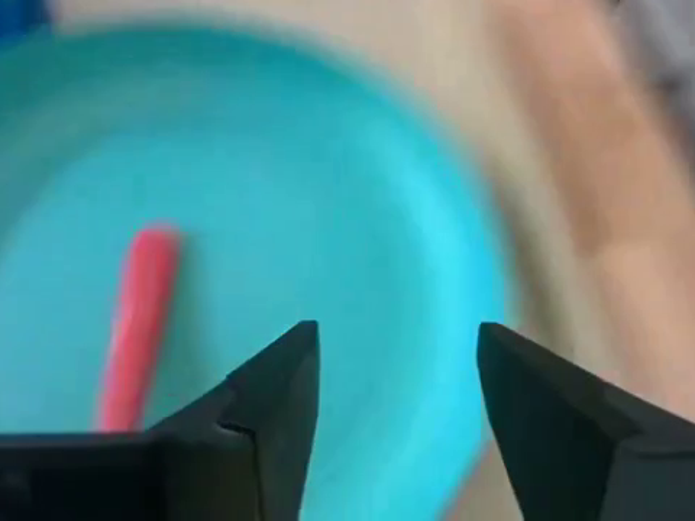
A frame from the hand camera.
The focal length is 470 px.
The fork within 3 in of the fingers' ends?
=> No
